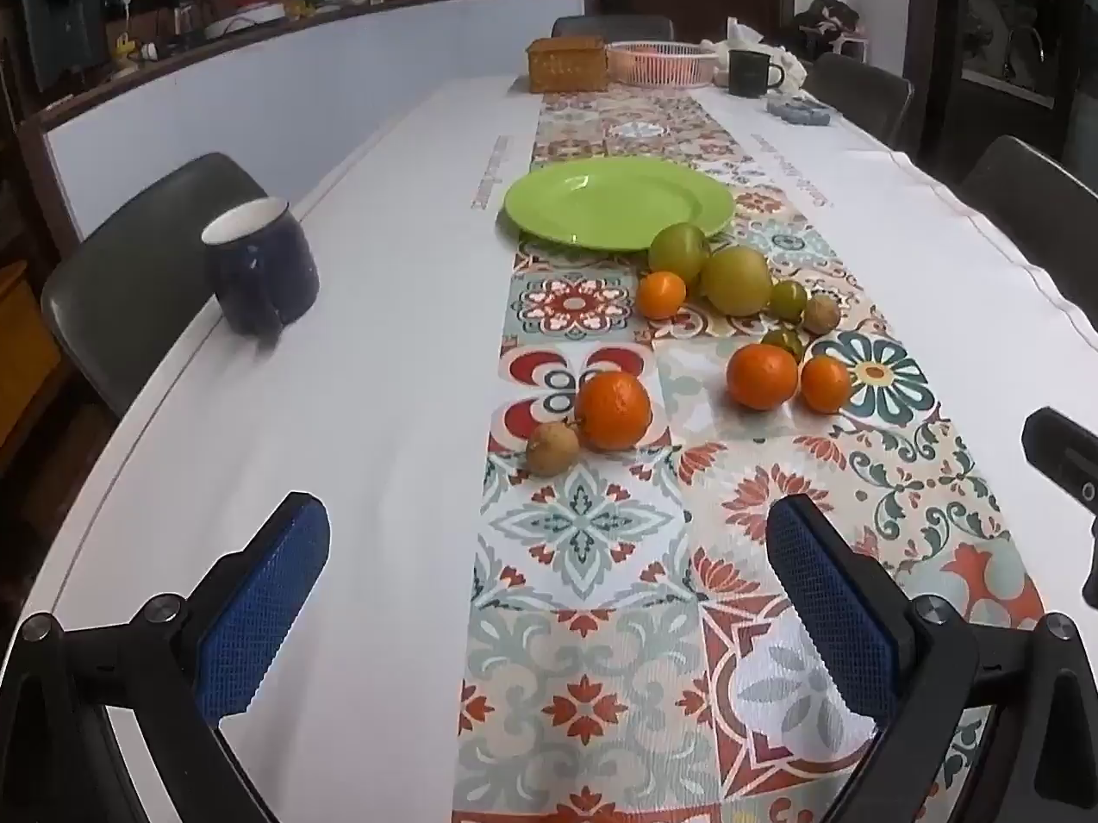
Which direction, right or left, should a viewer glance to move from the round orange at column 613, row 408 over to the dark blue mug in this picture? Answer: left
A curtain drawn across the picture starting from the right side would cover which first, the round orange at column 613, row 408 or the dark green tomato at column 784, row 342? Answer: the dark green tomato
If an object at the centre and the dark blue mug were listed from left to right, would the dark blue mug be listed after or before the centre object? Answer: before
